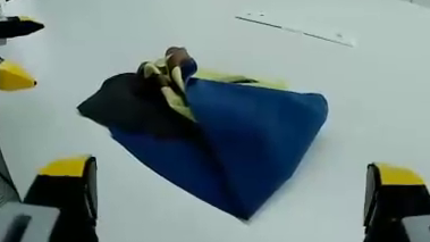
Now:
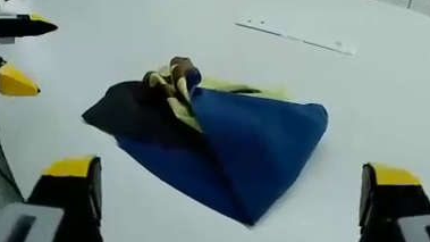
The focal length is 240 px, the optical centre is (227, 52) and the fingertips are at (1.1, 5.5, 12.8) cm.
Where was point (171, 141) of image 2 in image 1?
[166, 132]
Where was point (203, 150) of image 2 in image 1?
[198, 140]
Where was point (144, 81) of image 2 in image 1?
[139, 72]
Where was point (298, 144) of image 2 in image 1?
[297, 135]
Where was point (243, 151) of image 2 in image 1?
[239, 141]
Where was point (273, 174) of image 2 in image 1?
[271, 166]
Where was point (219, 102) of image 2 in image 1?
[215, 92]
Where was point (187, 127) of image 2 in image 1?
[181, 117]
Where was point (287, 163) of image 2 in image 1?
[285, 154]
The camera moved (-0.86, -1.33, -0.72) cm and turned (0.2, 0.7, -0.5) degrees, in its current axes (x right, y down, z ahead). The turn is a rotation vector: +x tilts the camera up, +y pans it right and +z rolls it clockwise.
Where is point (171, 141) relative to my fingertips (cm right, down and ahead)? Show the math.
Same point in image 1: (166, 132)
Lens distortion: small
Without the rotation = (166, 132) rotated by (-0.2, -0.7, 0.5) degrees = (162, 133)
Shift in x = 162 − 171 = -9 px, too small to triangulate
Estimated depth ≈ 27.2 cm
Right of the camera ≈ -6.7 cm
Down from the camera ≈ 10.9 cm
Offset = (right, down, depth) − fingertips = (-6.7, 10.9, 27.2) − (1.1, 5.5, 12.8) = (-7.8, 5.4, 14.4) cm
Between the fingers? no
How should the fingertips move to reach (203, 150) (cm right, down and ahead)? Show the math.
Same point in image 1: (198, 140)
Lens distortion: small
Without the rotation = (198, 140) rotated by (-0.2, -0.7, 0.5) degrees = (194, 141)
Shift in x = 194 − 203 = -9 px, too small to triangulate
Estimated depth ≈ 26.0 cm
Right of the camera ≈ -2.7 cm
Down from the camera ≈ 11.4 cm
Offset = (right, down, depth) − fingertips = (-2.7, 11.4, 26.0) − (1.1, 5.5, 12.8) = (-3.8, 5.9, 13.2) cm
Between the fingers? no
